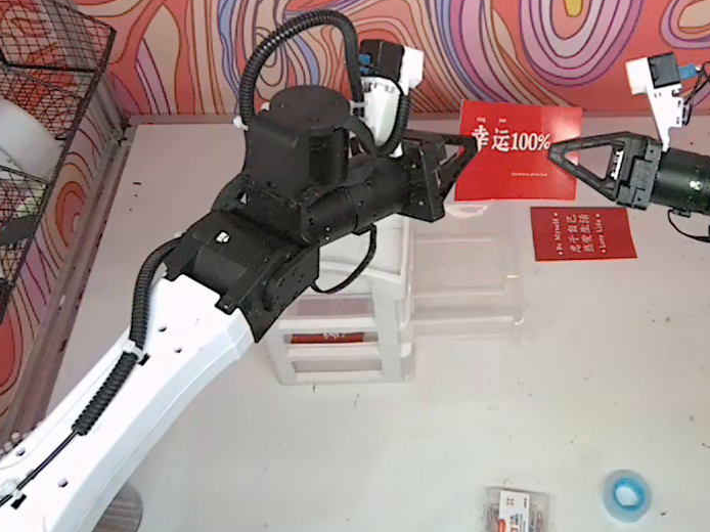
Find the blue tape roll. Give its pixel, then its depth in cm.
(628, 494), 84.6 cm
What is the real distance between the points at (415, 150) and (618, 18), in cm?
65.8
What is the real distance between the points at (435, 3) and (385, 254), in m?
0.460
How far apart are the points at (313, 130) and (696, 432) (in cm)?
65.8
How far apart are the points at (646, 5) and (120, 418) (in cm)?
93.3
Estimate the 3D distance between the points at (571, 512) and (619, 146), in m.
0.420
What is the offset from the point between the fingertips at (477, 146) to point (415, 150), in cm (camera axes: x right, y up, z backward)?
-5.3, -0.9, 9.7
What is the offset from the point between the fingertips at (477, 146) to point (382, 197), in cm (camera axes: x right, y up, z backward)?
-8.0, -4.6, 9.4
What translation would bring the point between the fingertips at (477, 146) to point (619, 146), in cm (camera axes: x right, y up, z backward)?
13.5, 0.1, -2.0
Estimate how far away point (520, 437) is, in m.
0.900
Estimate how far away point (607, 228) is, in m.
1.090
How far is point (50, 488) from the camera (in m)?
0.413
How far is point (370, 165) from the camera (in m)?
0.597
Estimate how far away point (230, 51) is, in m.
1.170
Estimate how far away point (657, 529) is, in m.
0.836
